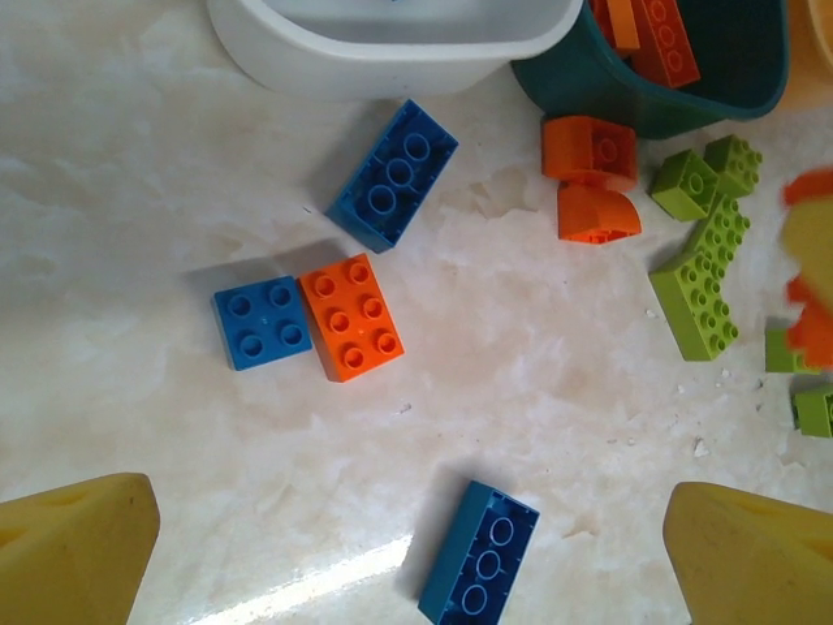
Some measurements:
Side to side, the width of the small blue lego @ (263,322) is about 1.3 inches.
Checking the upturned blue lego @ (479,557) against the teal tray @ (651,111), the farther from the camera turns out to be the teal tray.
The distance between the lens and the small blue lego @ (263,322) is 7.9 inches.
